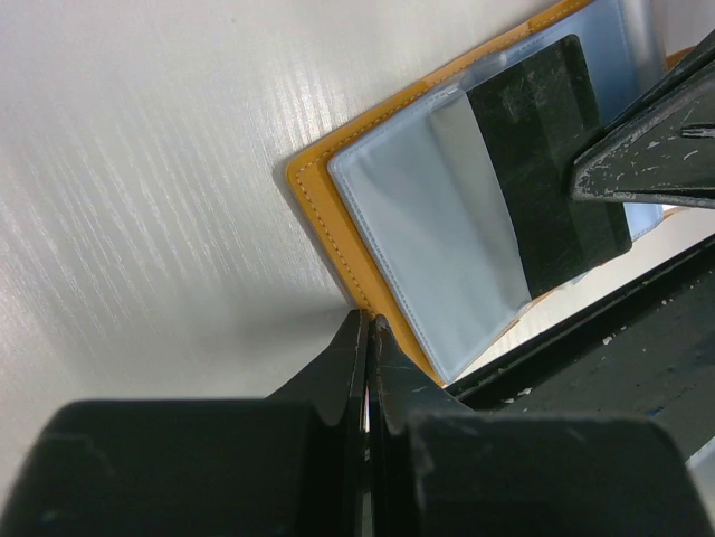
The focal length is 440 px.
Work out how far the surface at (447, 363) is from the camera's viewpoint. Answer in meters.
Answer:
0.162 m.
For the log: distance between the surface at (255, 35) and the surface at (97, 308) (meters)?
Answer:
0.086 m.
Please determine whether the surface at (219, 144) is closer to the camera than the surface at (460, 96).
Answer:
Yes.
